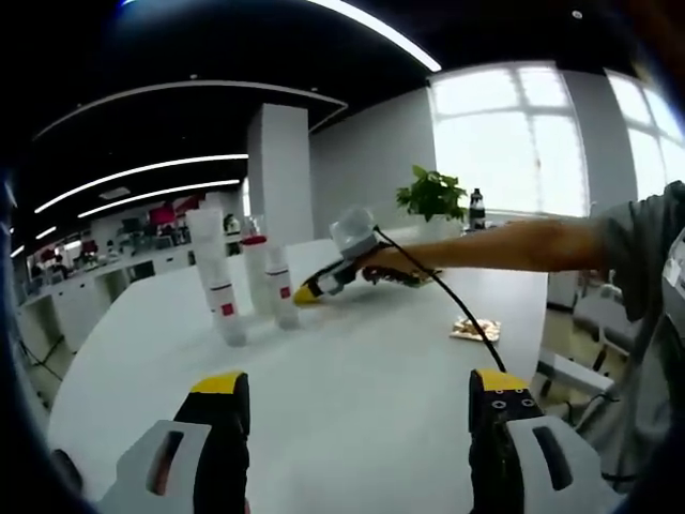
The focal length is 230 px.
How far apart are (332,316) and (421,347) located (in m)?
0.151

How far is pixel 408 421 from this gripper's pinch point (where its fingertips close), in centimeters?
8.4

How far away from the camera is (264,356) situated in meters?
0.245

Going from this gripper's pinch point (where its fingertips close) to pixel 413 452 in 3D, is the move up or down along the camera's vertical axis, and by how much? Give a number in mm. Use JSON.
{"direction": "down", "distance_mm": 76}

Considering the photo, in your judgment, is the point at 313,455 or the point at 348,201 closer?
the point at 313,455

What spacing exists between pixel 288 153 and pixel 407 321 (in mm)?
3028

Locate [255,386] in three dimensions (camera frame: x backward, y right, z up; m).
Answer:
(-0.192, -0.098, -0.115)

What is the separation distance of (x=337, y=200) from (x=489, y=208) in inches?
93.81

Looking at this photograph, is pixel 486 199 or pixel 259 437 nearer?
pixel 259 437

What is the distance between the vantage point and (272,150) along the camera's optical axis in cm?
250.9

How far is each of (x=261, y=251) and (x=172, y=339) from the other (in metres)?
0.214

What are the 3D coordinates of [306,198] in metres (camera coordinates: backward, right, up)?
(-3.003, -0.651, 1.003)

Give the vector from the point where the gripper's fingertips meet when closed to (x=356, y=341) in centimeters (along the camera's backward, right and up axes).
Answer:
(-14.9, 0.7, -3.7)

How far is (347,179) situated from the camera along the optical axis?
3368mm

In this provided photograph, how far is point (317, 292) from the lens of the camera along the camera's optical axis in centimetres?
38.1

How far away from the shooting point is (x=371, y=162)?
296.6 cm

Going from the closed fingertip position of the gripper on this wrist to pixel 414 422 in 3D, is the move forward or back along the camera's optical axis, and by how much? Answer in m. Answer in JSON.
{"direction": "forward", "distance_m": 0.020}

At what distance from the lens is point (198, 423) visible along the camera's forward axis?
5.4 cm

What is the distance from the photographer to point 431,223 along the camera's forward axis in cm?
98.7

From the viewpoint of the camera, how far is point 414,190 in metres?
1.027

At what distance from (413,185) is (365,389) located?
40.66 inches

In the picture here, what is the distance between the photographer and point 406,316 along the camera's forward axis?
12.86 inches

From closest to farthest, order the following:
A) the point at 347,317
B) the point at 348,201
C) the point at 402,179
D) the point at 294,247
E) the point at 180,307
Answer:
the point at 347,317 → the point at 180,307 → the point at 294,247 → the point at 402,179 → the point at 348,201

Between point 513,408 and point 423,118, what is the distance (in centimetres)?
301.7

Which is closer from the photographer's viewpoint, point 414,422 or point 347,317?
point 414,422

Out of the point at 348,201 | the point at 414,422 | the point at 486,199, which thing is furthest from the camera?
the point at 348,201

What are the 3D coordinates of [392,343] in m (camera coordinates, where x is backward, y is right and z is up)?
(-0.261, 0.047, -0.087)
